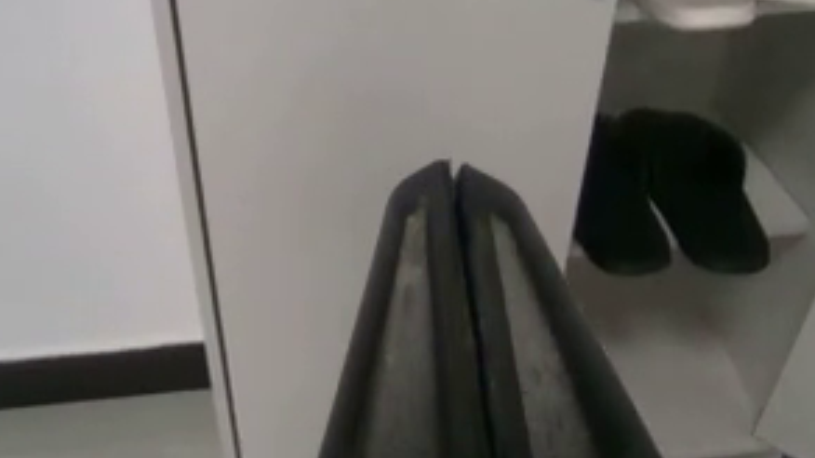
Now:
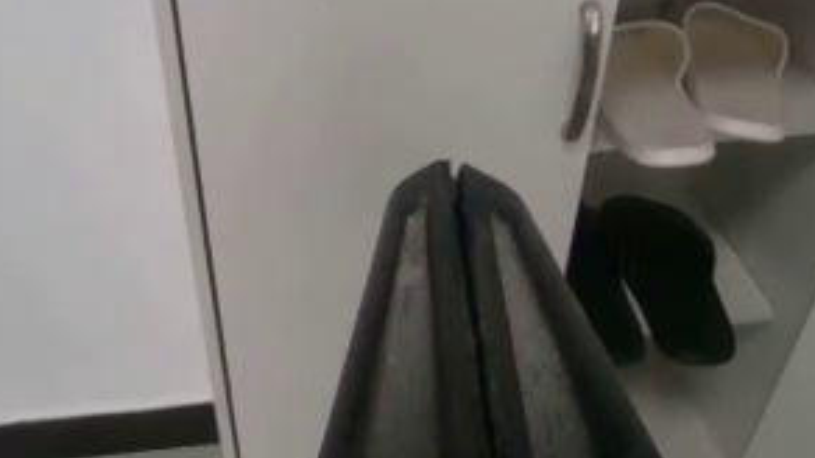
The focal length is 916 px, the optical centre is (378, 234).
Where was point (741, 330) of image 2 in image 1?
[775, 242]
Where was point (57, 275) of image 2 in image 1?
[34, 195]
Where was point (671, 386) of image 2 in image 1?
[692, 322]
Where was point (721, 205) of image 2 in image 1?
[749, 117]
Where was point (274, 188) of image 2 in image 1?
[263, 29]
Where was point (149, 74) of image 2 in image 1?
out of view
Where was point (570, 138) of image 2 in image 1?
out of view
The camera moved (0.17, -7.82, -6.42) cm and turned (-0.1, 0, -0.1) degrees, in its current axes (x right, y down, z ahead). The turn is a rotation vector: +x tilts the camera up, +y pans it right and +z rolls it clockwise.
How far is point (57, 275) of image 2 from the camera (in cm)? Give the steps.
Same point in image 1: (34, 195)
Lens distortion: small
Without the rotation = (34, 195) rotated by (0.1, 0, 0.1) degrees = (34, 193)
Disparity in y = 193 - 275 = -82 px
Pixels from centre = 193 - 234 = -41 px
Depth = (focal length · move down - pixels from centre · move ahead) / disparity = (916 · (-7.82) - (-41) · (-6.42)) / (-82) = (-7163.12 - 263.22) / (-82) = -7426.34 / (-82) = 90.6 cm
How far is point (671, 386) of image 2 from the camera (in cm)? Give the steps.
Same point in image 1: (692, 322)
Lens distortion: small
Without the rotation = (692, 322) rotated by (0.1, 0, 0.1) degrees = (692, 321)
Disparity in y = 321 - 386 = -65 px
Pixels from centre = 321 - 234 = 87 px
Depth = (focal length · move down - pixels from centre · move ahead) / disparity = (916 · (-7.82) - 87 · (-6.42)) / (-65) = (-7163.12 - (-558.54)) / (-65) = -6604.58 / (-65) = 101.6 cm
